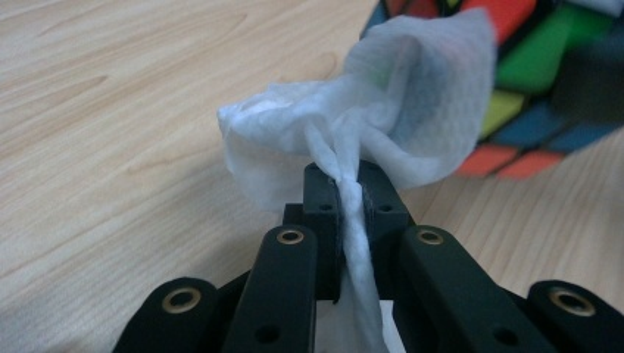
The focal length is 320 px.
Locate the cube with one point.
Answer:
(545, 88)

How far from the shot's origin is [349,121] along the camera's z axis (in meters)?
0.090

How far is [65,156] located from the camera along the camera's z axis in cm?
13.5

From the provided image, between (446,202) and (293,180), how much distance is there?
91mm

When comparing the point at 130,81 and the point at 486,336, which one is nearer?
the point at 486,336

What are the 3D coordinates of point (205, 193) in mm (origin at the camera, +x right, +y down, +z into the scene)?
(-46, 7, 138)

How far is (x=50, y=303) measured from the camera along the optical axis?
0.349 ft

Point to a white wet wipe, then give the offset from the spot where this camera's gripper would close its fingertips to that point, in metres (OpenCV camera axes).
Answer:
(353, 138), offset (0.002, -0.017, -0.023)

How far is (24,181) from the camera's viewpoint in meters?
0.127

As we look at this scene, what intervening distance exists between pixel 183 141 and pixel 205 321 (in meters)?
0.114

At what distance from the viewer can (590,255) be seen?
0.158 metres

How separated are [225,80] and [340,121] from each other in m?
0.109

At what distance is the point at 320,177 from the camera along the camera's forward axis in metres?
0.092

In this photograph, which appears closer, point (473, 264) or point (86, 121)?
point (473, 264)

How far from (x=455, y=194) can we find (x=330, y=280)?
110 mm

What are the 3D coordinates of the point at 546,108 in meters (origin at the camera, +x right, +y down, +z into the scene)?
(0.052, -0.015, 0.070)

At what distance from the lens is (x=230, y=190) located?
0.141 metres

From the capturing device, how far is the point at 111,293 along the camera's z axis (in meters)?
0.111

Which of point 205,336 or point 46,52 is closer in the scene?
point 205,336
